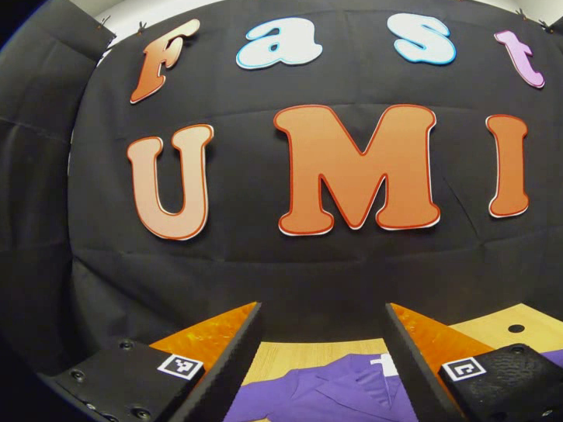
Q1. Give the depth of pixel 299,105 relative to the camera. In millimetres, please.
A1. Around 554 millimetres

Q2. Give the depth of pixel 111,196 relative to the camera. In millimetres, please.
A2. Around 697 millimetres

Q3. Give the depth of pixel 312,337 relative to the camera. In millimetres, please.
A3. Around 665 millimetres

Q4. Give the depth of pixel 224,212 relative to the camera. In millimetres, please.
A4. Around 626 millimetres

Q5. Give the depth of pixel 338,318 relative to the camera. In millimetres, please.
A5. Around 627 millimetres

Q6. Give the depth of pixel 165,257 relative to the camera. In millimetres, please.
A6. Around 690 millimetres

